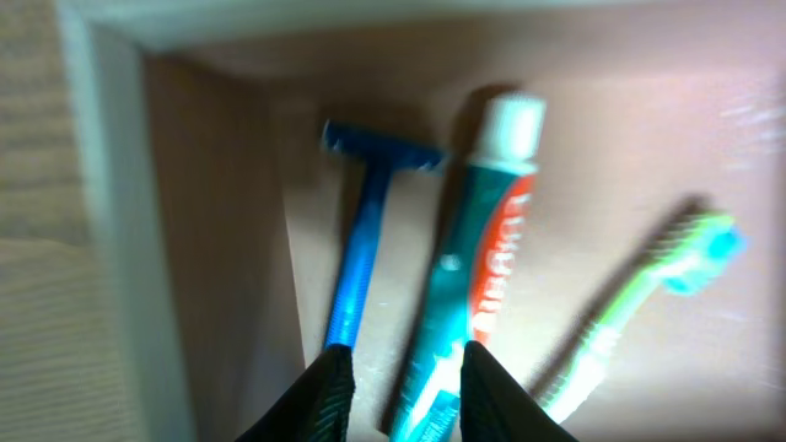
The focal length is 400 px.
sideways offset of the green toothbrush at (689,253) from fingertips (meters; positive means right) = 0.109
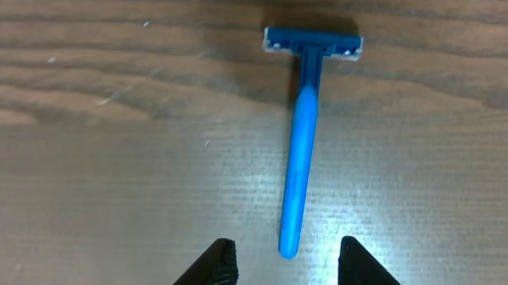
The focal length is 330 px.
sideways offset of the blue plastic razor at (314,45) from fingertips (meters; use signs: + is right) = 0.016
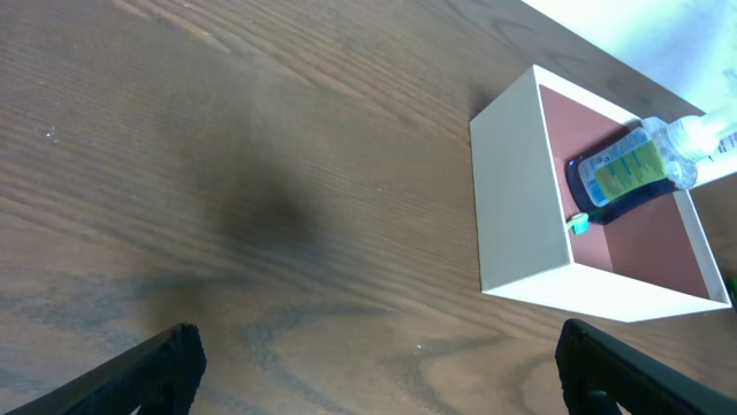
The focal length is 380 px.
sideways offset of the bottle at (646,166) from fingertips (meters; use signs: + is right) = 0.264
